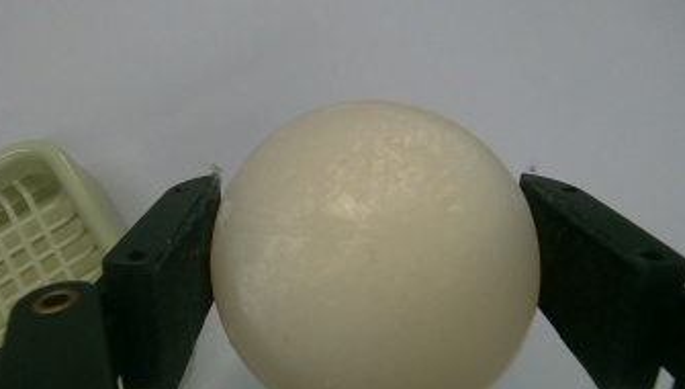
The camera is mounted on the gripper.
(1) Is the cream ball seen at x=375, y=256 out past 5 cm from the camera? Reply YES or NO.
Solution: YES
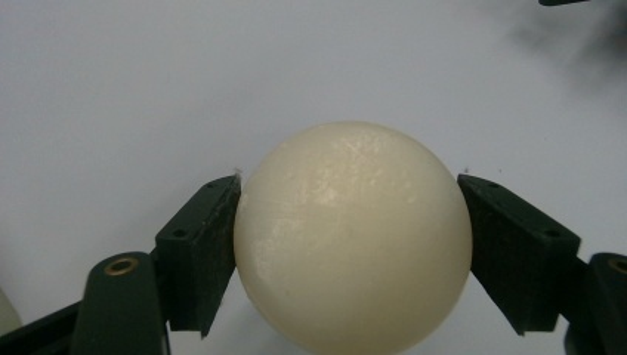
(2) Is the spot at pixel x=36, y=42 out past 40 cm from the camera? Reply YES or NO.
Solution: NO
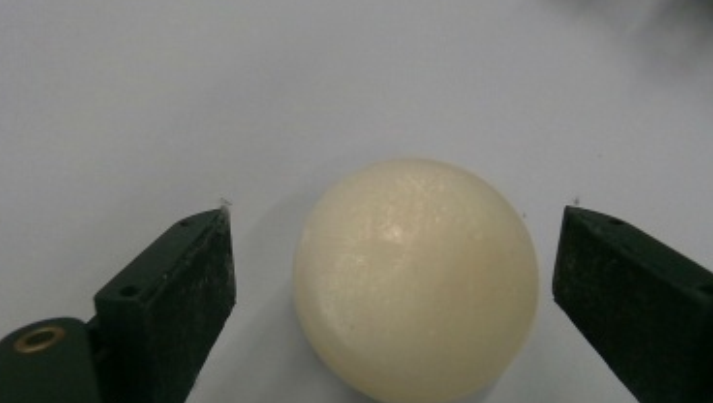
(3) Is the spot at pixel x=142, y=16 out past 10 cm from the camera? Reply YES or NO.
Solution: YES
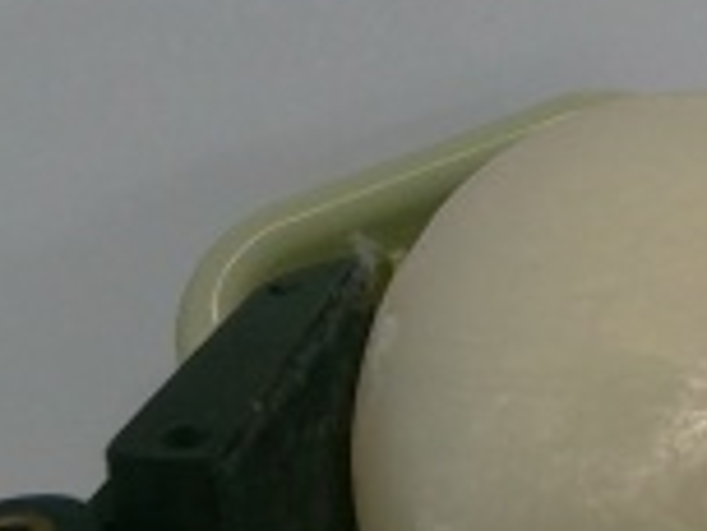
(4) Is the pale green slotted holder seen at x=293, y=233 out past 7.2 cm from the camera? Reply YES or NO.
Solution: YES
